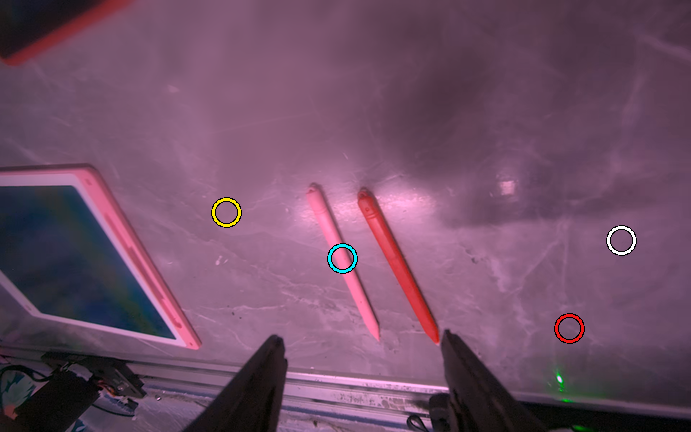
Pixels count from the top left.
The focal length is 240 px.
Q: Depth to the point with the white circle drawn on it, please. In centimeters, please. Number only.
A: 11.3
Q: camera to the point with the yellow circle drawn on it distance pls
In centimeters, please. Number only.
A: 16.6
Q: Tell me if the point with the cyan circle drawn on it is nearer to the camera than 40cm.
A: Yep.
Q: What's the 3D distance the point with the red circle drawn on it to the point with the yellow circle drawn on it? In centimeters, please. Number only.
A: 22.3
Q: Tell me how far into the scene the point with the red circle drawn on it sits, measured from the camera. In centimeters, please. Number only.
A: 14.1
